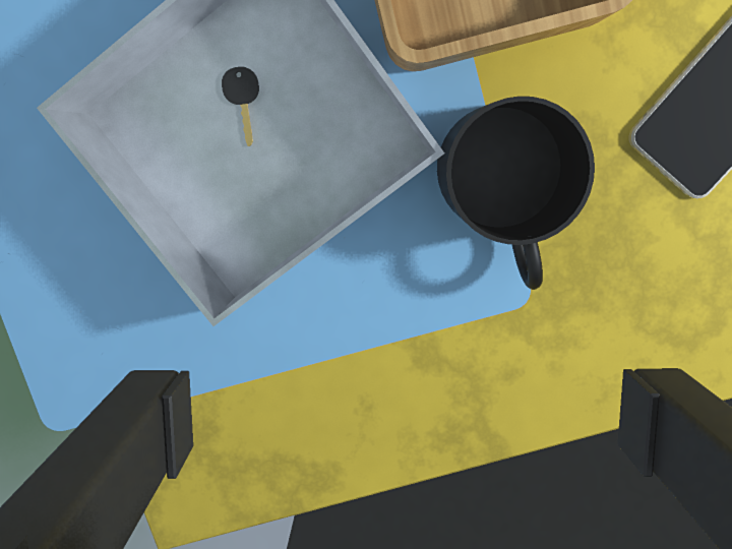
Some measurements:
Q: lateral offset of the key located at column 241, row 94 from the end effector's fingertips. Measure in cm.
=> I'd say 10 centimeters to the left.
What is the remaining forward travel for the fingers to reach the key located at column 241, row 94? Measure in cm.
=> Estimated 36 centimeters.
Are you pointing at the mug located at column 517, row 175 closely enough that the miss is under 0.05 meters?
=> no
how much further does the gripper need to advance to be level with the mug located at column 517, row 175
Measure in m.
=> 0.35 meters or so.
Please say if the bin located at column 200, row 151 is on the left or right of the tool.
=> Easy: left.
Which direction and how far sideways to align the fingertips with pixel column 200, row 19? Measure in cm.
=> It comes to 12 centimeters to the left.
